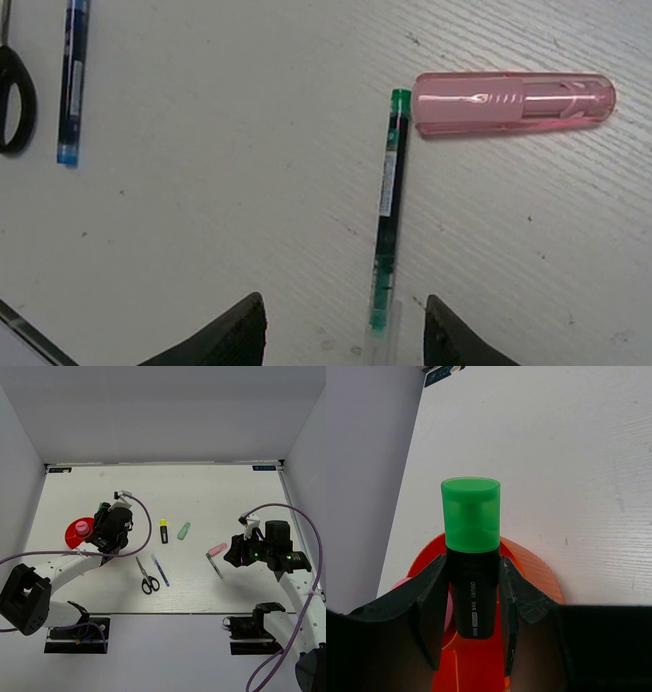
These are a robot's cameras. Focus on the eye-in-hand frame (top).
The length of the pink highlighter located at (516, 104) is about 8.5 cm.
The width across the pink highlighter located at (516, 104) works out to 2.6 cm.
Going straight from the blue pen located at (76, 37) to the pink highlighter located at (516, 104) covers 24.3 cm.
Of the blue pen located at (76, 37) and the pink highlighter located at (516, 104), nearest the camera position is the pink highlighter.
